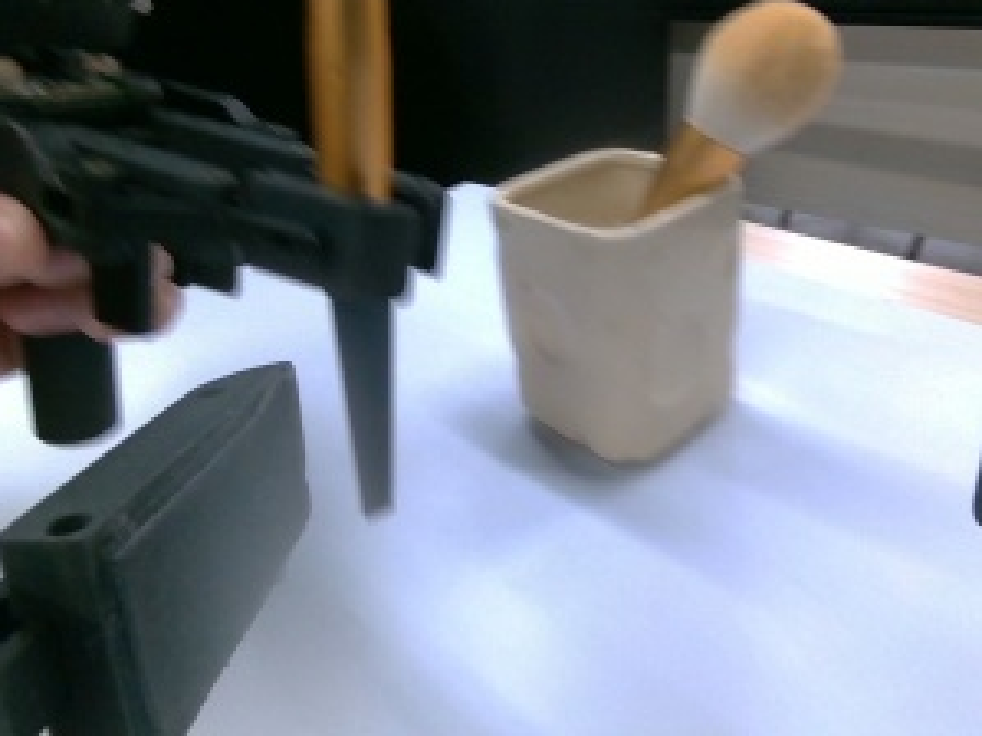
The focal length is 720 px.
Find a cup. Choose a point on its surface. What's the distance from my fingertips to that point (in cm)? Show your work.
Where the fingertips would meet: pixel (633, 382), depth ≈ 11.2 cm
Cup: pixel (619, 280), depth ≈ 25.0 cm
Ahead = object depth - fingertip depth = 25.0 - 11.2 = 13.8 cm
Right of the fingertips ≈ 0.6 cm
Down from the fingertips ≈ -2.7 cm
Distance = √(ahead² + right² + down²) = √(13.8² + 0.6² + (-2.7)²) = 14.1 cm
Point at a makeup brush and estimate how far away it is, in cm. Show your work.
Pixel: (763, 77)
Edge pixels: (689, 96), (794, 134)
Size in the image = √((794 - 689)² + (134 - 96)²) = 112 px
Real size ≈ 4.1 cm
Depth = focal length · real size / size in the image = 720 · 4.1 / 112 = 26.4 cm
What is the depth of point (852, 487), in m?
0.28
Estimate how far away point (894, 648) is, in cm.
21.8
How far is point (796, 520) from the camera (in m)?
0.27
